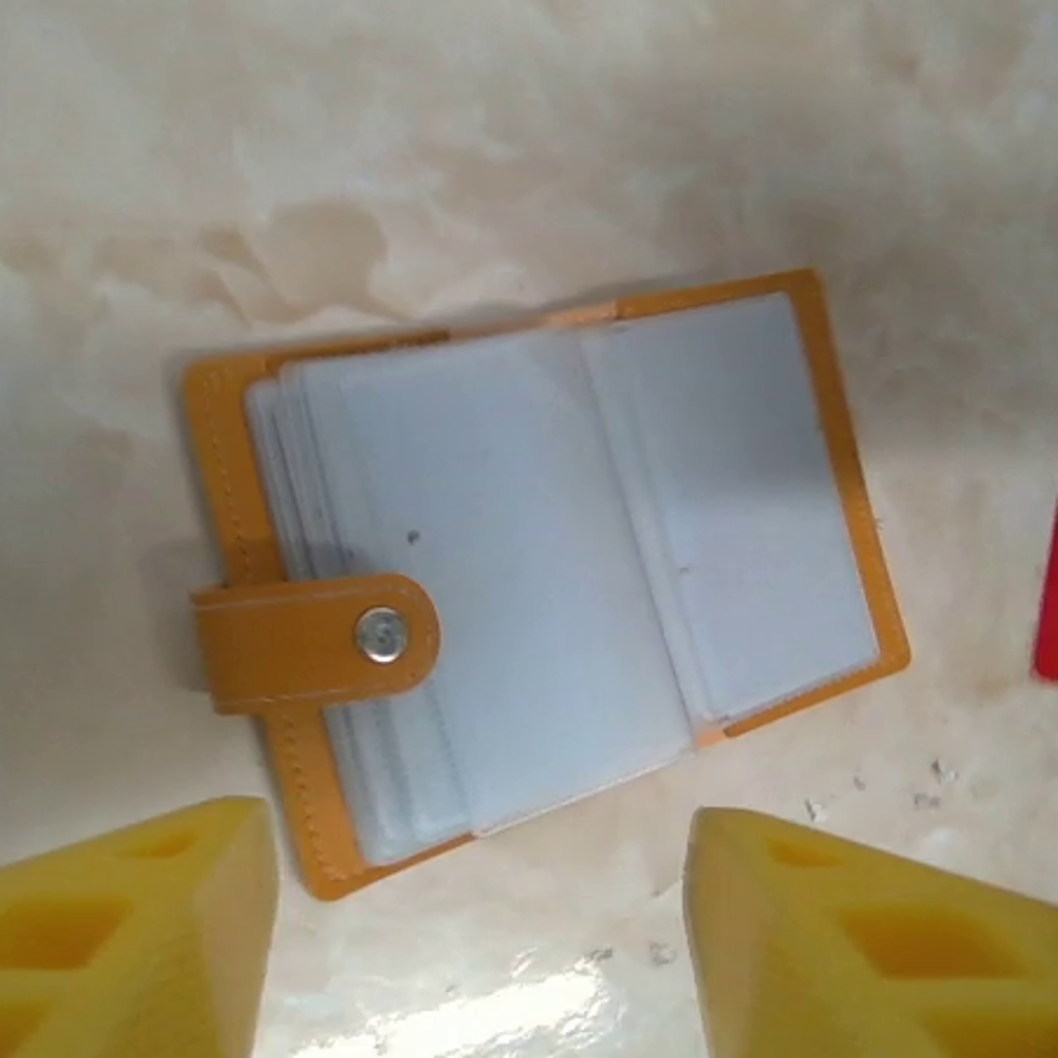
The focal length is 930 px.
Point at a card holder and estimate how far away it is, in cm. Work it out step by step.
Location: (618, 498)
Opposite edges: (477, 331), (590, 791)
Span in the image = √((590 - 477)² + (791 - 331)²) = 474 px
Real span ≈ 9.7 cm
Distance from the camera = focal length · real span / span in the image = 930 · 9.7 / 474 = 19.0 cm
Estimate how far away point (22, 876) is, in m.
0.073
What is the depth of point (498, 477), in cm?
18.7
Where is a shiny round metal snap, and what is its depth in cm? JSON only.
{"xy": [383, 627], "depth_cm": 16.2}
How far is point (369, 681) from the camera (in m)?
0.159
